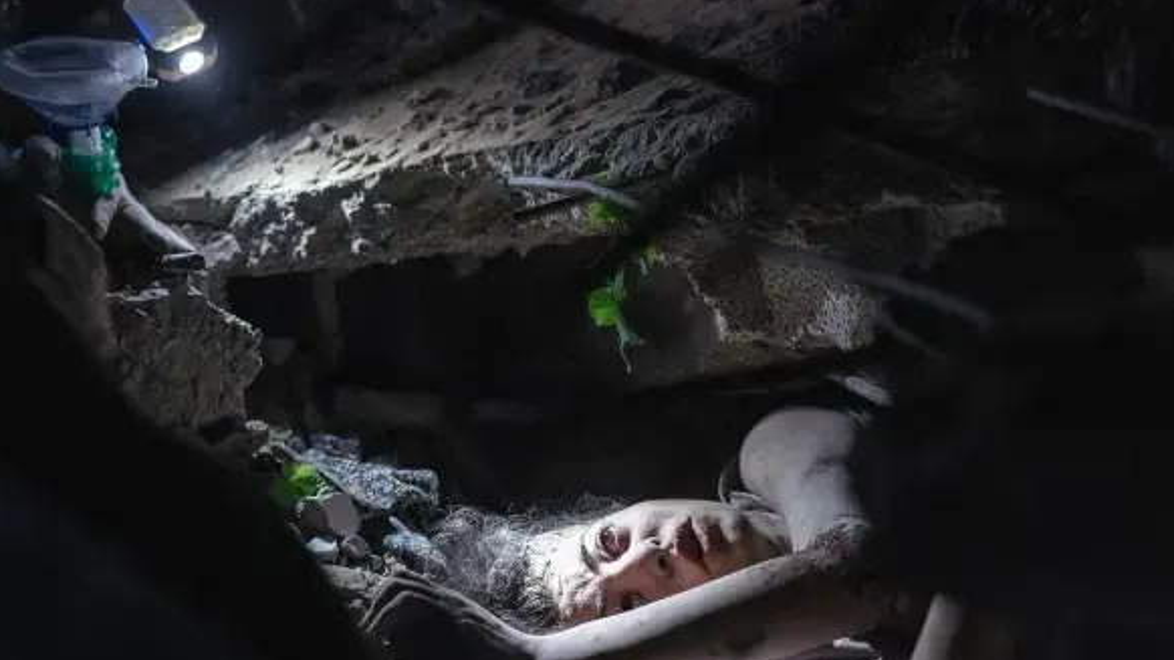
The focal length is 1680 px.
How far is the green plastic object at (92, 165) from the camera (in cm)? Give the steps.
Edges: (96, 125), (96, 197)
Physical size ≈ 5.0 cm
Size in pixels = 197 − 125 = 72 px
Distance from the camera = focal length × physical size ÷ size in pixels = 1680 × 5.0 ÷ 72 = 116.7 cm
